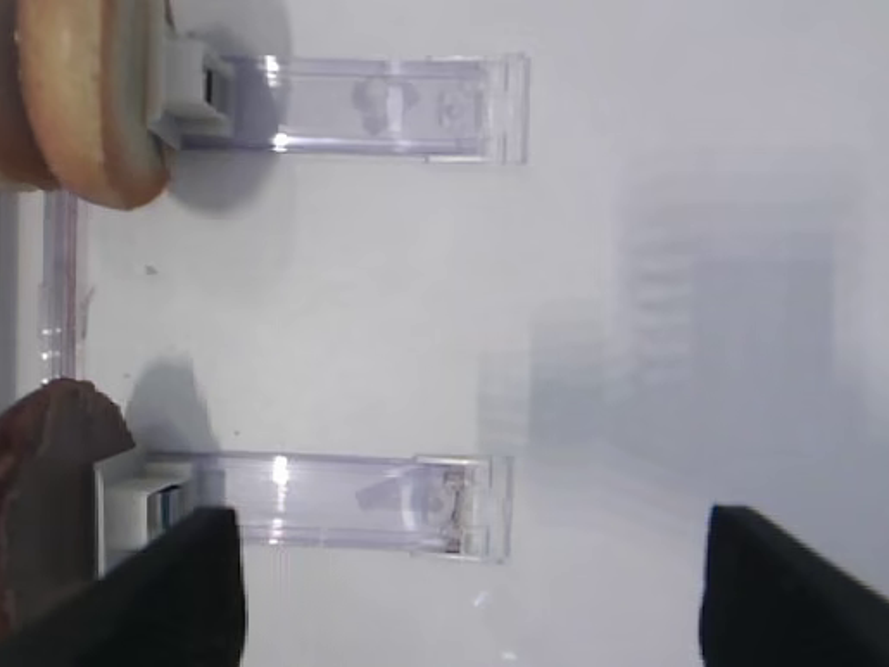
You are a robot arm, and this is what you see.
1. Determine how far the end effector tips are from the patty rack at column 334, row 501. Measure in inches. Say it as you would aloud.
eight inches
